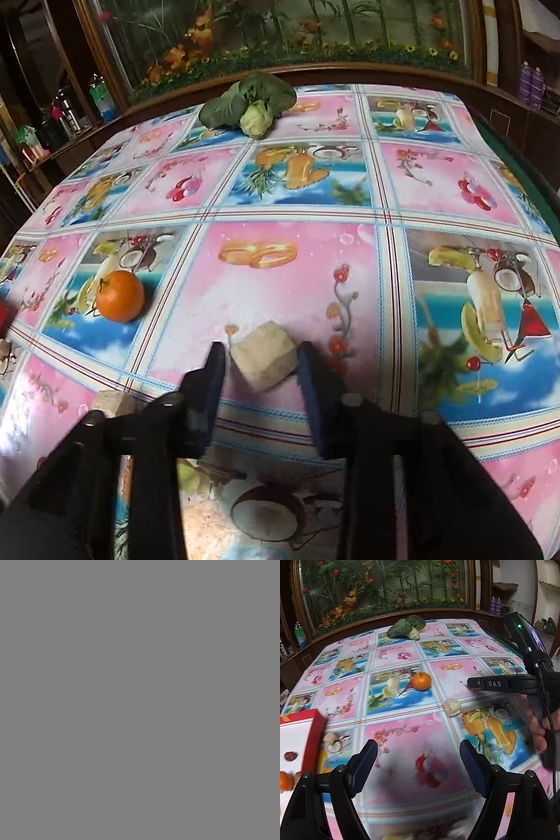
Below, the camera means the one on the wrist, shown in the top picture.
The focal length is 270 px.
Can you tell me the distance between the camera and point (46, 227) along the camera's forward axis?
0.986 feet

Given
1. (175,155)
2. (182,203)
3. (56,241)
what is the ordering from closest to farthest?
(182,203) < (56,241) < (175,155)

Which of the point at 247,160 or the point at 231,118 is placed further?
the point at 231,118

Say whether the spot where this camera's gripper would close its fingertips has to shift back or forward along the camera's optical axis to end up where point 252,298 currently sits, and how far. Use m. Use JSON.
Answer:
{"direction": "forward", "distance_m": 0.028}

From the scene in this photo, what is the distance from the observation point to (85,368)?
14.0 centimetres

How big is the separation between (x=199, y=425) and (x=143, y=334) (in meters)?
0.106

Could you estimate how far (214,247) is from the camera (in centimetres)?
18.8

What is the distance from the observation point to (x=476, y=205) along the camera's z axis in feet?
0.585

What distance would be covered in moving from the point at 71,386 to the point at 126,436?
12.6 centimetres

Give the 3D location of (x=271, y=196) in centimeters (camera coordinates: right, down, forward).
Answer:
(-0.7, -7.0, 21.6)

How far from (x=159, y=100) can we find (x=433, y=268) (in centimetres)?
138.3

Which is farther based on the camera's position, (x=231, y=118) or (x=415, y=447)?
(x=231, y=118)

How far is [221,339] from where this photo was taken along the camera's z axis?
14.2cm

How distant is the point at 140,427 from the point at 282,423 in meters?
0.070

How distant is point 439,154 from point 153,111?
135.5 centimetres

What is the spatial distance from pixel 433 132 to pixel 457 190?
5.79 inches

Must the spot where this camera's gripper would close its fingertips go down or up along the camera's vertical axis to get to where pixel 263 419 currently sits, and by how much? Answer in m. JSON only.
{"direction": "down", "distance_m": 0.027}

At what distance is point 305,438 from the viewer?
0.104 metres

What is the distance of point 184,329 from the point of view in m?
0.149

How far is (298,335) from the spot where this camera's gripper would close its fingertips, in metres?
0.023

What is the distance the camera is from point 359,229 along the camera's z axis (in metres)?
0.177

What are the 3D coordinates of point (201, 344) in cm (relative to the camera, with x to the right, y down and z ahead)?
(-4.4, 3.7, 14.2)

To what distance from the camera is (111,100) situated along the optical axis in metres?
0.968

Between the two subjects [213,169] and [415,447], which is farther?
[213,169]

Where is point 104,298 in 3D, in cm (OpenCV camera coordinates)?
(-11.0, 1.1, 14.1)

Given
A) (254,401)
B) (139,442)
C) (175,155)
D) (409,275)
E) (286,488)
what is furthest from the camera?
(175,155)

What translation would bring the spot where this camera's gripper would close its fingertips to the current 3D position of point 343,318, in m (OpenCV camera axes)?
(0.043, -0.018, 0.011)
